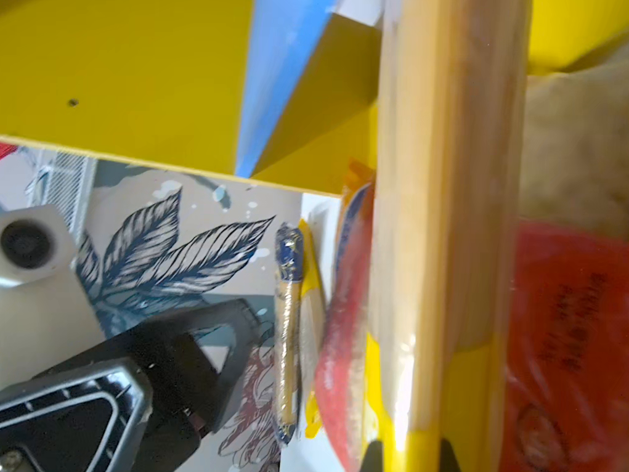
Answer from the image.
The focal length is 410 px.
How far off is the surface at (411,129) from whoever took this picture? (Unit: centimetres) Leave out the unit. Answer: 6.3
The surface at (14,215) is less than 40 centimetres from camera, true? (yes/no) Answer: Yes
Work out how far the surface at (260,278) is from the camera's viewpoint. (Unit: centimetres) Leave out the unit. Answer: 81.3
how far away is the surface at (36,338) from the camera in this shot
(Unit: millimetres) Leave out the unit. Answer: 238
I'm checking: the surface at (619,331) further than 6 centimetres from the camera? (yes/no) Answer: Yes
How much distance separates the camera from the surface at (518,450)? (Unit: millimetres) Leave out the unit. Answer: 133
